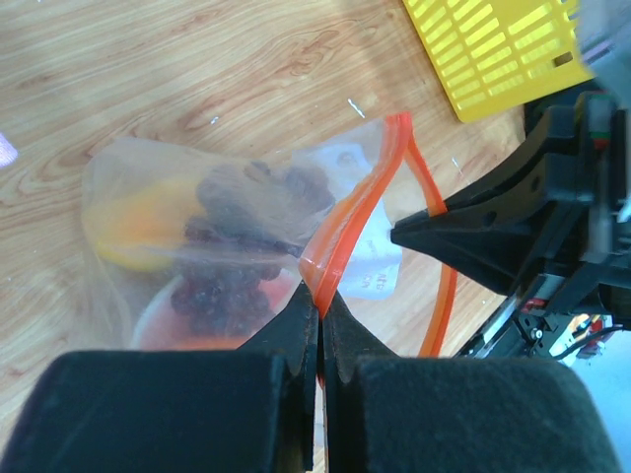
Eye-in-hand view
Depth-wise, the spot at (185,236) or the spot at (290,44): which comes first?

Of the two, the spot at (185,236) and the spot at (290,44), the one nearest the camera is the spot at (185,236).

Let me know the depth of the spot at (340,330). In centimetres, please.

The distance from the camera to the spot at (340,330) comes out to 9.4 centimeters.

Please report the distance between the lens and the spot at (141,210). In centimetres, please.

The distance from the camera to the spot at (141,210) is 31.6 centimeters.

